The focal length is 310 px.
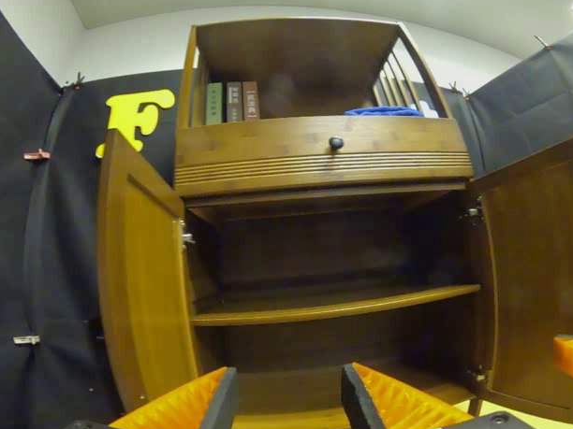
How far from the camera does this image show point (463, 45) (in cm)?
169.2

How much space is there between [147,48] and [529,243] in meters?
1.680

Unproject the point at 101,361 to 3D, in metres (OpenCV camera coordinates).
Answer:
(-0.614, 0.547, 0.742)

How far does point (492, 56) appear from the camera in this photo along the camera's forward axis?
5.609 ft

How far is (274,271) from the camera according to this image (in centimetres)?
81.8

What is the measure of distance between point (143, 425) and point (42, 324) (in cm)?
101.3

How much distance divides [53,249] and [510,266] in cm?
121.8

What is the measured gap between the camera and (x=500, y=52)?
68.63 inches

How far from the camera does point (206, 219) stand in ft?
2.218

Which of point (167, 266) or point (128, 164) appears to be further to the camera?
point (167, 266)

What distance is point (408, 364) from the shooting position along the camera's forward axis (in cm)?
71.9

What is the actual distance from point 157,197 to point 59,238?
2.465ft

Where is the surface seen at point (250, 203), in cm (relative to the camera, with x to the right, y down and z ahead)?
(-6.3, -2.3, 52.2)

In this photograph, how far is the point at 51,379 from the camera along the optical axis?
61.2cm

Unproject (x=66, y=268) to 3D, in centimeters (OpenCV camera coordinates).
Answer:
(-71.9, 19.4, 77.6)

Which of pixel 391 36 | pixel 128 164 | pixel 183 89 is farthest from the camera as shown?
pixel 391 36

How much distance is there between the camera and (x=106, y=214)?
7.88 inches

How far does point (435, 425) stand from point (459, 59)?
2381 millimetres

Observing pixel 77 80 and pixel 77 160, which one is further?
pixel 77 80

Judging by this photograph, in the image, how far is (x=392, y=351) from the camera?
2.588 ft

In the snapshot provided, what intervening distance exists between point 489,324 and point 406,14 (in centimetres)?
242.6

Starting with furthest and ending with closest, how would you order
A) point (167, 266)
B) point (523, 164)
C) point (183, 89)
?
point (183, 89) > point (523, 164) > point (167, 266)
